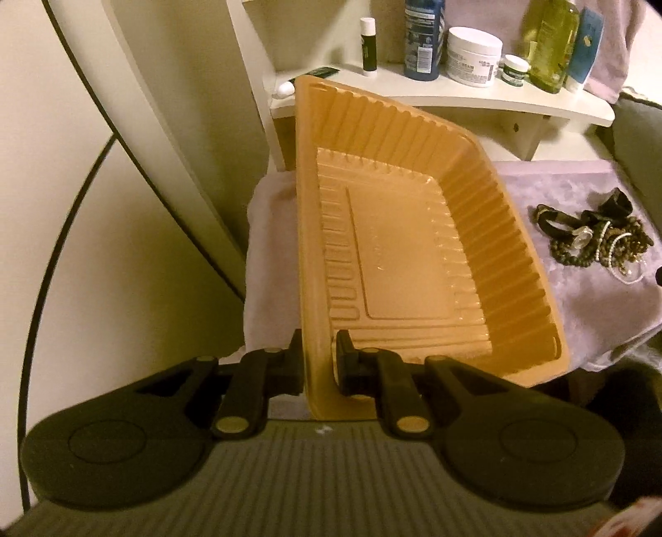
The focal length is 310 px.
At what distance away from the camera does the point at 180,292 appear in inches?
19.59

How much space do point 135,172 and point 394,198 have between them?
35.5 cm

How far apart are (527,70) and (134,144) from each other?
527mm

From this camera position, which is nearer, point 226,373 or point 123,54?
point 226,373

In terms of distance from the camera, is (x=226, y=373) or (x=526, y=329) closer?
(x=226, y=373)

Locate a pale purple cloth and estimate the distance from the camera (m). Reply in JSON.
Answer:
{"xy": [579, 305], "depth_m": 0.243}

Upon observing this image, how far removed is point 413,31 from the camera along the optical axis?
0.239 metres

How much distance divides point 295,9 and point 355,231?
266mm

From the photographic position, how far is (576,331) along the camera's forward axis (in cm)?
23.2

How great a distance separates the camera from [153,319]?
1.342 feet

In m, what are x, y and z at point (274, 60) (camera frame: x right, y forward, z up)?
(-0.059, 0.310, 0.248)

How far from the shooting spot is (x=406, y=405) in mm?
66

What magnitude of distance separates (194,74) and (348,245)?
316 mm

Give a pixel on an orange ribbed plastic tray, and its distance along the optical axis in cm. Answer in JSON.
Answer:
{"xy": [396, 264], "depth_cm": 24.9}

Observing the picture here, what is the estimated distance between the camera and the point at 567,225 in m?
0.285

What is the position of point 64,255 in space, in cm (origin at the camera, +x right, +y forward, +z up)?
(-27.1, 24.1, 1.1)

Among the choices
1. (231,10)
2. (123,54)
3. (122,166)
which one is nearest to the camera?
(231,10)

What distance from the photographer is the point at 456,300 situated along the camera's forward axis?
0.246 metres

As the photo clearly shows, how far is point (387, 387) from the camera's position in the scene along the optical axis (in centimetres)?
7.5
